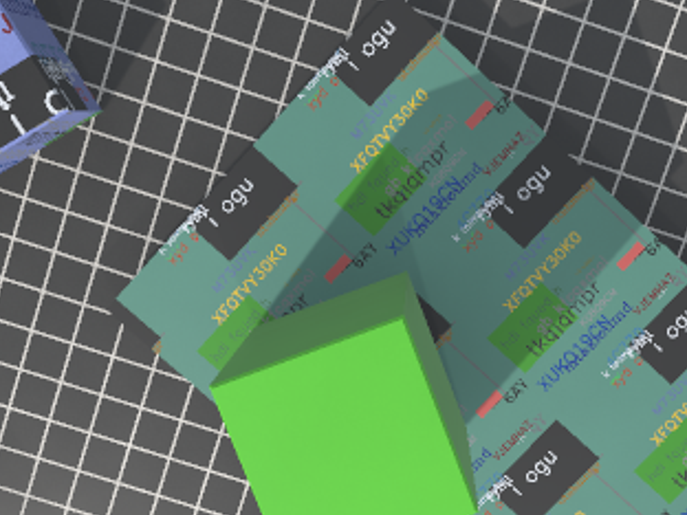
The z-distance from the camera to the block @ (346, 425) is 20 centimeters.
From the viewpoint of this photo, the book @ (522, 326) is 25 centimeters away.
Going straight from the book @ (522, 326) to the block @ (346, 425) covers 7 centimeters.
In camera coordinates, pixel (177, 302) has a depth of 26 centimeters.
Pixel (304, 412) sits 20 centimeters from the camera.
Pixel (265, 16) sits 25 centimeters from the camera.
